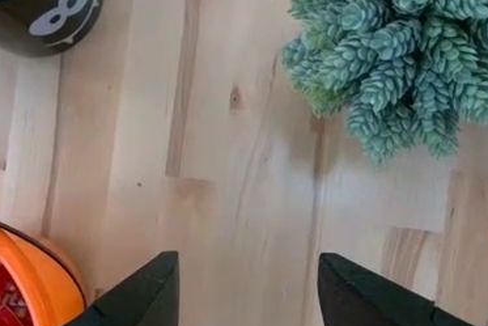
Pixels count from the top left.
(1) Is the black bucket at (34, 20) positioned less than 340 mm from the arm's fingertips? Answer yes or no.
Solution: Yes.
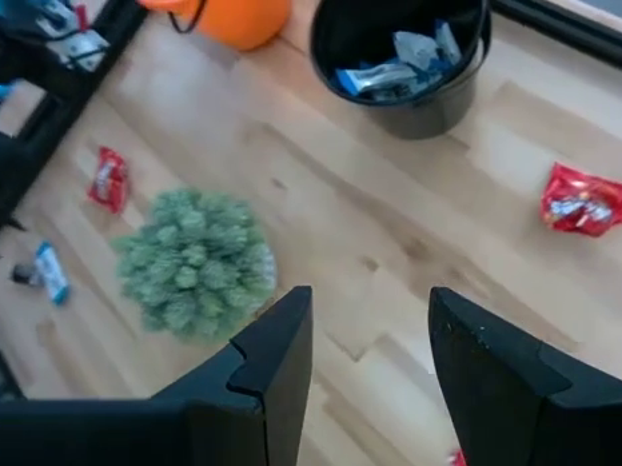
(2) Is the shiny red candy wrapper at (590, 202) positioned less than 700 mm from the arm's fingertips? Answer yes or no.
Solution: Yes.
